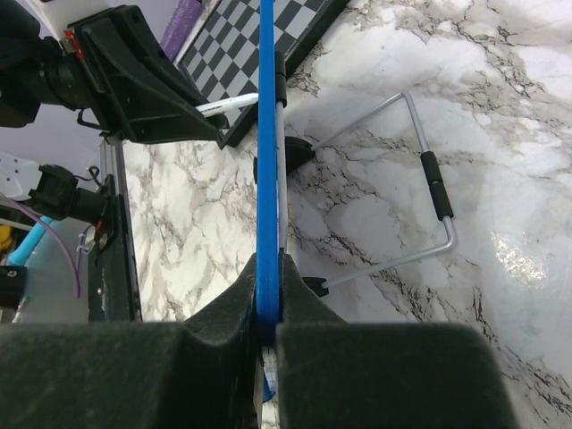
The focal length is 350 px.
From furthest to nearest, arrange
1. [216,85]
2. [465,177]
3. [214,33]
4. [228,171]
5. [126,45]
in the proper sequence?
[214,33], [216,85], [228,171], [126,45], [465,177]

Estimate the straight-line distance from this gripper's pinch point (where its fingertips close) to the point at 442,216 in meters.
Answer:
0.147

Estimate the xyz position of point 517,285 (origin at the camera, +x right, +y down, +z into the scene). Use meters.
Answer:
(0.136, 0.041, 0.205)

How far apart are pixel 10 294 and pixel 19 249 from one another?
0.529 feet

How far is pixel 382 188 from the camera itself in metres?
0.289

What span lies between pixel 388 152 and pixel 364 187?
0.035m

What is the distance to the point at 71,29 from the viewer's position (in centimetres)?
25.1

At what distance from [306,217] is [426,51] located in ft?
0.595

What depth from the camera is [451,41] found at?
28.9cm

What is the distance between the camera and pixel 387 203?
11.11 inches

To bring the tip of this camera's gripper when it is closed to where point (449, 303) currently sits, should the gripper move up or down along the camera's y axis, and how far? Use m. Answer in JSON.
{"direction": "down", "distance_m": 0.037}

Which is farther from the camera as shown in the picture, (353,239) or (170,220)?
(170,220)

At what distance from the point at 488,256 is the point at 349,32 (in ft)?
0.928

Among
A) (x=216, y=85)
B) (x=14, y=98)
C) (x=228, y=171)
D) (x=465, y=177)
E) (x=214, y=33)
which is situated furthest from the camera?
(x=214, y=33)

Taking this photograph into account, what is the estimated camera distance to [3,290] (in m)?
0.957

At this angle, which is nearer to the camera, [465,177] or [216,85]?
[465,177]

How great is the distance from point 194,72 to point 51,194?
1.078ft

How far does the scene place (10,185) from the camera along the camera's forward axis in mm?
562

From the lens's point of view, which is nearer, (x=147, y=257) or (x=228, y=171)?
(x=228, y=171)

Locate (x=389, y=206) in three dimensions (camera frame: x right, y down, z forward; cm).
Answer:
(8.0, -0.8, 28.0)

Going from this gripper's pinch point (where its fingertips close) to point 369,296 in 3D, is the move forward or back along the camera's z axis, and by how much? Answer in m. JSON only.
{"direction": "forward", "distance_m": 0.118}

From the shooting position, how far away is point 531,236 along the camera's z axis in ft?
0.684

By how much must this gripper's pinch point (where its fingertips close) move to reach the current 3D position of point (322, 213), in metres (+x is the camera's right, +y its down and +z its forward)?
(0.037, -0.023, 0.176)

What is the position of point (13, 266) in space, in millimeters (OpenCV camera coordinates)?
(-811, 149, 1024)

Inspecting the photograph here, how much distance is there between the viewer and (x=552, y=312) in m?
0.191

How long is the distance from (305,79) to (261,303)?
0.365 metres

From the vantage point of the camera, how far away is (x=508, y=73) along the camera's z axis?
0.248m
